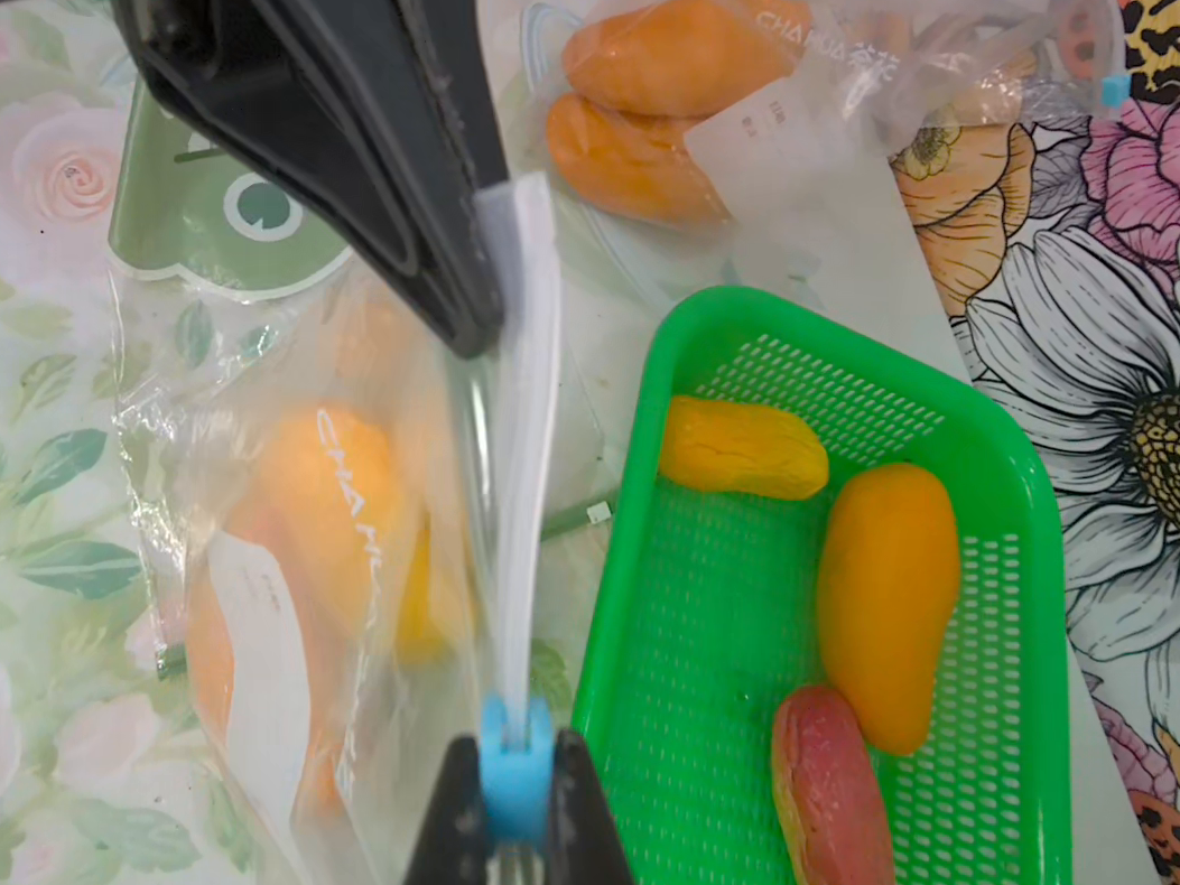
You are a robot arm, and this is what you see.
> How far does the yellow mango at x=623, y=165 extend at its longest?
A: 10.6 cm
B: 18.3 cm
A
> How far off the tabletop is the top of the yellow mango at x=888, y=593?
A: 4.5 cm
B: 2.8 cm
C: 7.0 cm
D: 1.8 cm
C
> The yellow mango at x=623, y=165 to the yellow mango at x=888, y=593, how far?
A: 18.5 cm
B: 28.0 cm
B
